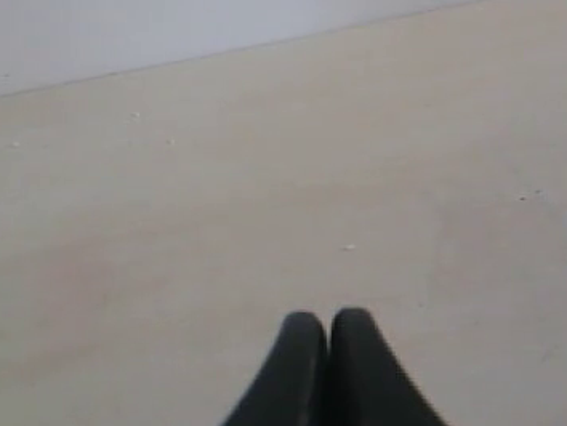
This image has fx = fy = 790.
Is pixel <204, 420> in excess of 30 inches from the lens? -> no
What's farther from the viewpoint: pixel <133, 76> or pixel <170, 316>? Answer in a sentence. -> It would be pixel <133, 76>.
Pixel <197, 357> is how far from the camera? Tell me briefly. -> Roughly 15.6 inches.
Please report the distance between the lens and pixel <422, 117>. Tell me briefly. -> Maybe 21.6 inches.
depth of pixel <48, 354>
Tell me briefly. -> 16.4 inches.
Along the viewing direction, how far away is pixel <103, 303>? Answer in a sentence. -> It's roughly 17.4 inches from the lens.
